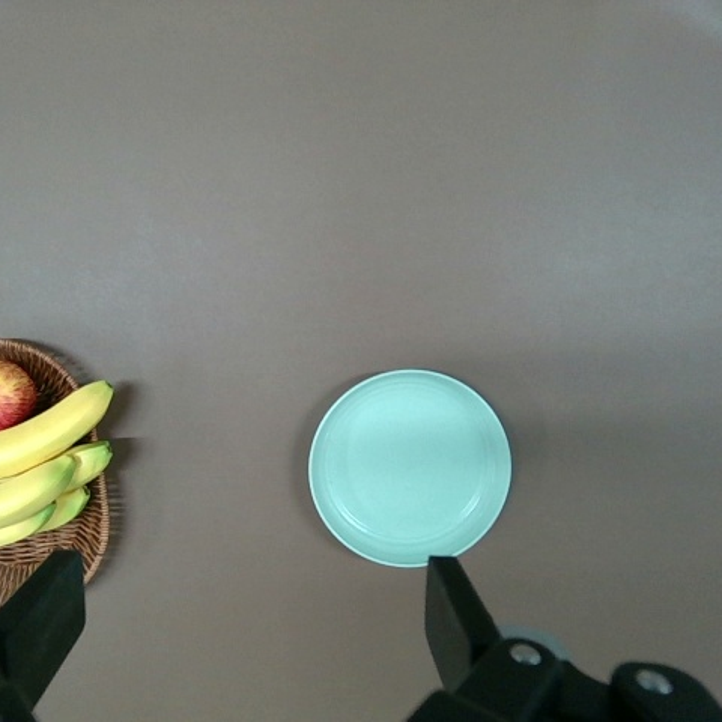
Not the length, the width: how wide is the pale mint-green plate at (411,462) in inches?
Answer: 7.9
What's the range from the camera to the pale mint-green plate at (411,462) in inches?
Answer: 23.4
